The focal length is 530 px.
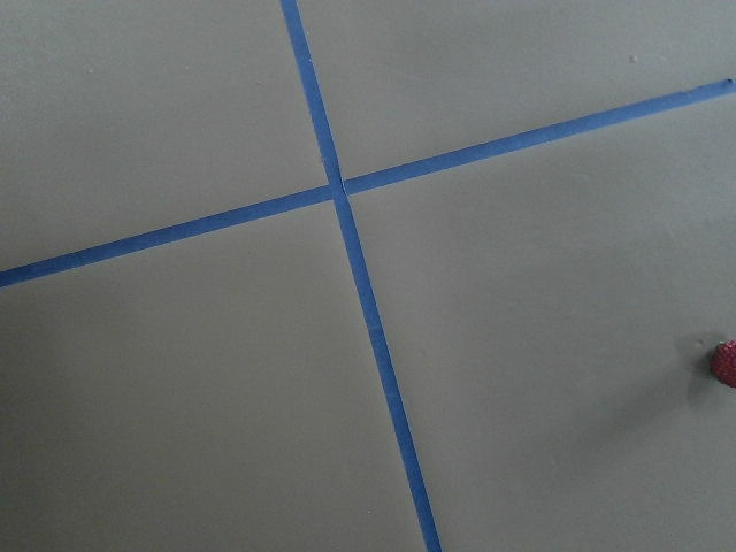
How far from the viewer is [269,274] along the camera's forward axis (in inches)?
13.70

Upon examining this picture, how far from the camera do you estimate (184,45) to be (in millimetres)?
341

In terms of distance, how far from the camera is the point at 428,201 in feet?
1.139

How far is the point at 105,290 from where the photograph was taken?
347 mm

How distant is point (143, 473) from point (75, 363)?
85mm

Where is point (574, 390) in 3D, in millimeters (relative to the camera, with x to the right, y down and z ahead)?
(136, 74, 354)

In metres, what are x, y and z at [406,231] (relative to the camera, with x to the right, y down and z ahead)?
(0.025, -0.031, 0.348)

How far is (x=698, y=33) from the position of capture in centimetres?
34.4

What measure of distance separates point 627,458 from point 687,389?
0.061 metres

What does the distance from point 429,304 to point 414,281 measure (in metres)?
0.018

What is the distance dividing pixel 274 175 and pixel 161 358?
140 millimetres

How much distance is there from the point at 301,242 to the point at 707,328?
274 millimetres

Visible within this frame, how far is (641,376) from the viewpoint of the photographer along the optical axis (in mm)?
354

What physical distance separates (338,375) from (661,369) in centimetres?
21.4

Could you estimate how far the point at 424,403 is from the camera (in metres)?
0.353

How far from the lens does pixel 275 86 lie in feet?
1.124

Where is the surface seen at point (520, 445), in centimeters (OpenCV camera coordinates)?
(10.1, 11.1, 35.5)

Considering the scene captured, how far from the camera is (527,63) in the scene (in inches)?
13.53
